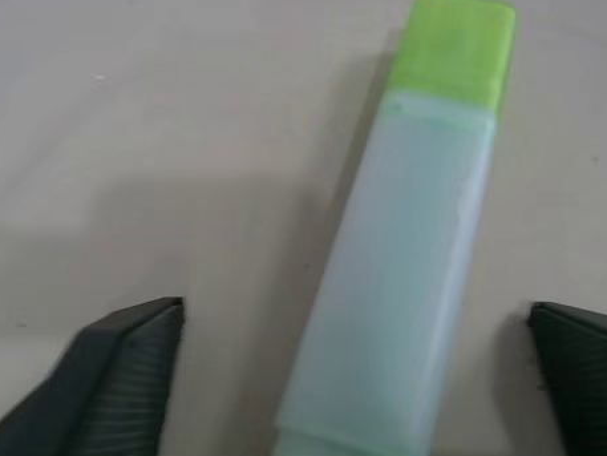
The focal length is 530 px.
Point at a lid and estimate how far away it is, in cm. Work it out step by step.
Position in the image: (454, 51)
Edges: (403, 36), (508, 58)
Size in the image = √((508 - 403)² + (58 - 36)²) = 107 px
Actual size ≈ 2.1 cm
Depth = focal length × actual size / size in the image = 530 × 2.1 / 107 = 10.4 cm
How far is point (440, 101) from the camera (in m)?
0.098
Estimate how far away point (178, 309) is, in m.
0.097
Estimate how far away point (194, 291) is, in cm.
10.5
